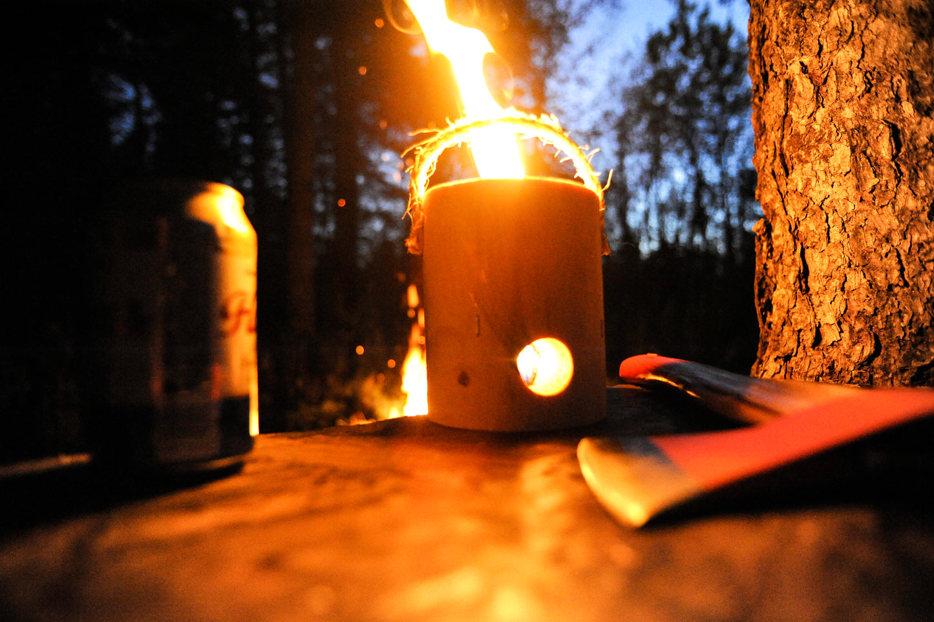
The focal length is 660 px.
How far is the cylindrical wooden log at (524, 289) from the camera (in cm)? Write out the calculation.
Endpoints: (513, 179), (513, 431)
Actual span ≈ 14.3 cm
Span in the image = 431 - 179 = 252 px
Distance from the camera = focal length × actual span / span in the image = 660 × 14.3 / 252 = 37.5 cm
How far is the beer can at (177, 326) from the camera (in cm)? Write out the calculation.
Endpoints: (179, 180), (177, 470)
Actual span ≈ 11.8 cm
Span in the image = √((179 - 177)² + (470 - 180)²) = 290 px
Distance from the camera = focal length × actual span / span in the image = 660 × 11.8 / 290 = 26.9 cm
